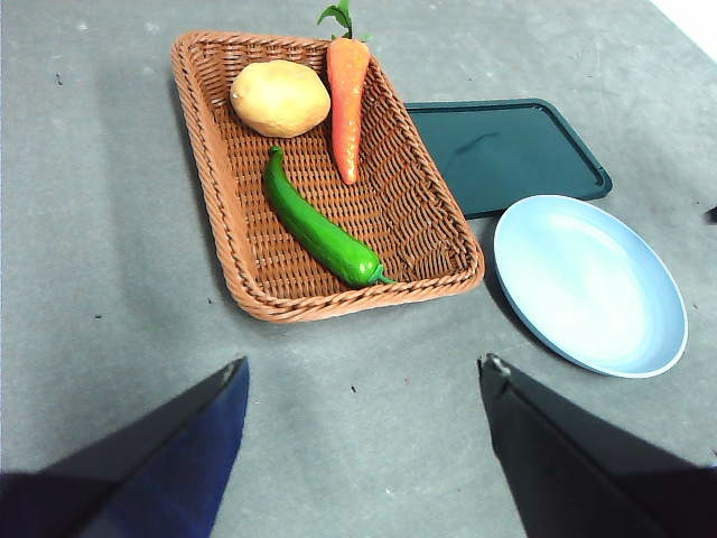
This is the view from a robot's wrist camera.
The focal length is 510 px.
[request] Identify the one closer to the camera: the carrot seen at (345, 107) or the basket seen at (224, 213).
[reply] the basket
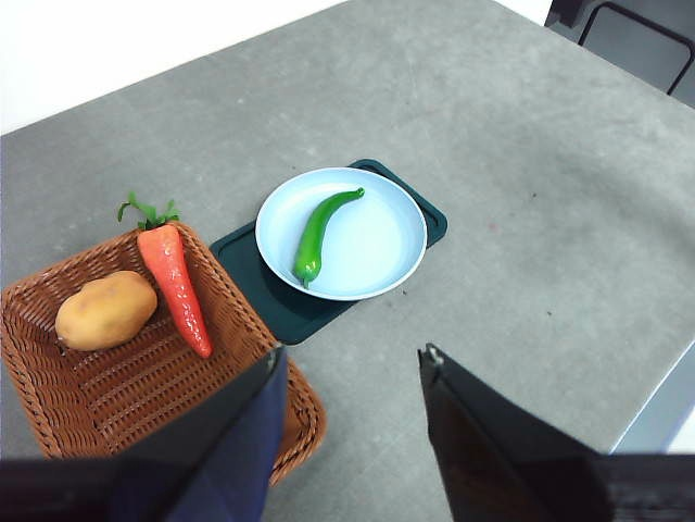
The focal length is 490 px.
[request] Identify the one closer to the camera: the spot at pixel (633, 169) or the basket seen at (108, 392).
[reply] the basket seen at (108, 392)
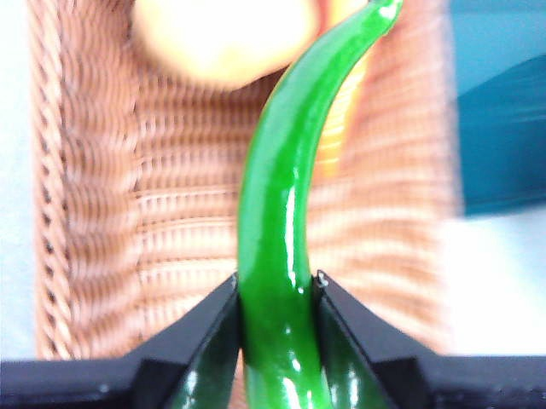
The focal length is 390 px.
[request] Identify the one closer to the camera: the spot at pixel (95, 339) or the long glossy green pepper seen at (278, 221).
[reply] the long glossy green pepper seen at (278, 221)
